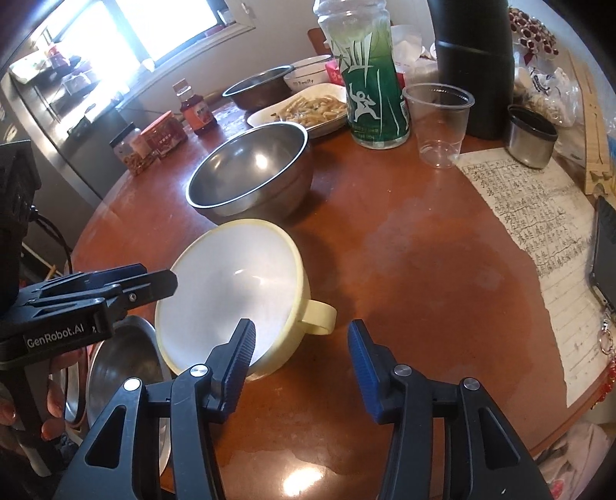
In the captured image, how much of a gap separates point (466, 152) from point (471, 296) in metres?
0.169

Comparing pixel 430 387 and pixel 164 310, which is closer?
pixel 430 387

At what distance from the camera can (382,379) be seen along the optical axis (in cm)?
7.1

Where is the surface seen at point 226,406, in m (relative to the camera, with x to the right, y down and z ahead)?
(-0.026, 0.048, 0.065)

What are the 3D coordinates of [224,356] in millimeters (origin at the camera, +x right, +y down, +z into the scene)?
(-31, 37, 84)

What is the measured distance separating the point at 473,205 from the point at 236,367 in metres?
0.209

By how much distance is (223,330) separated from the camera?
0.543 ft

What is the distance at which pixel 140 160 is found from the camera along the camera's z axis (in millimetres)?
490

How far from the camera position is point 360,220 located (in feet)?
0.624

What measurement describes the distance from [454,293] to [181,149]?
585 millimetres

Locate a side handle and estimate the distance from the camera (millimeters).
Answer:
(319,317), 119 millimeters

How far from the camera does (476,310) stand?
0.124 meters

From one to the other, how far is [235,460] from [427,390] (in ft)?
0.464

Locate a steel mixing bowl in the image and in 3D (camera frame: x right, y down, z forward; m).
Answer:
[250, 169], at (-0.052, -0.091, 0.216)

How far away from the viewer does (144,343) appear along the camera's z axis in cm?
16.7

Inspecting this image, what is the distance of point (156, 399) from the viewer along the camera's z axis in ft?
0.198

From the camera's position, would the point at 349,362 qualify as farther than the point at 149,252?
No

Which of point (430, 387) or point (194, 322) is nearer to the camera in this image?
point (430, 387)

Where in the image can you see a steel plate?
(123, 369)

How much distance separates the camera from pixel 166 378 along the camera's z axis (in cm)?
11.9
